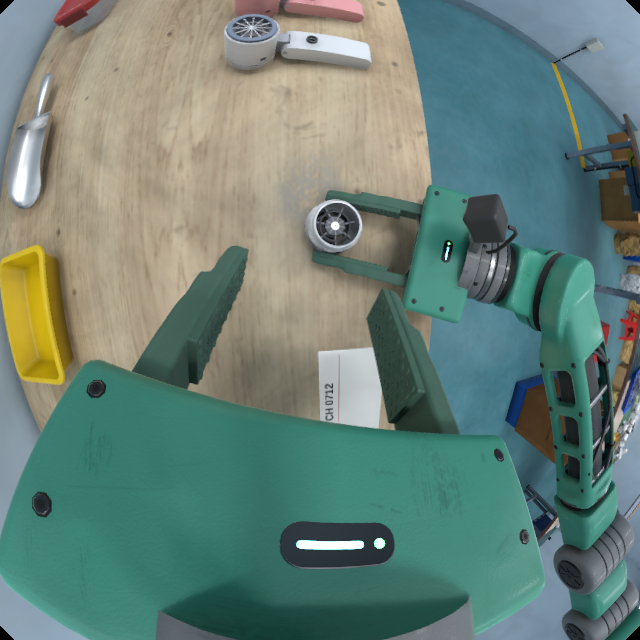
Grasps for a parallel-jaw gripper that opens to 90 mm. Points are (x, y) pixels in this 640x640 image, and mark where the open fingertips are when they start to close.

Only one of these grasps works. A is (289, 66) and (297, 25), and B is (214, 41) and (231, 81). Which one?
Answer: A

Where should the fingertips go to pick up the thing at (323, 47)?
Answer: [[281, 27], [301, 66]]

